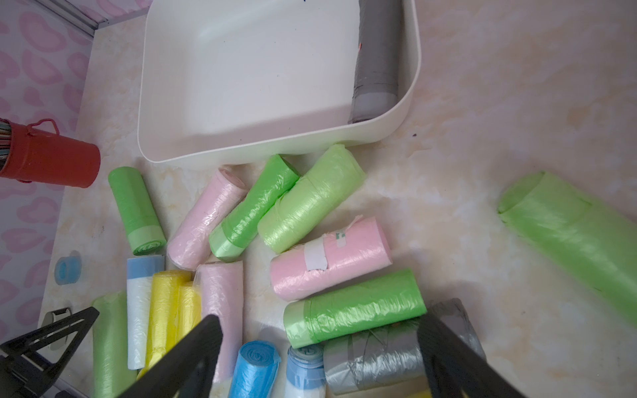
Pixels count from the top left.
Which is at less depth: the green roll at (334,177) or the pale pink roll at (189,252)?
green roll
